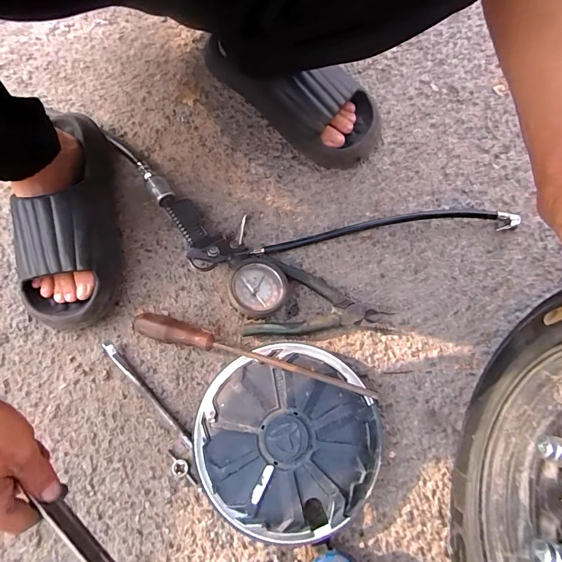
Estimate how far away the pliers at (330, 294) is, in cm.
48.0
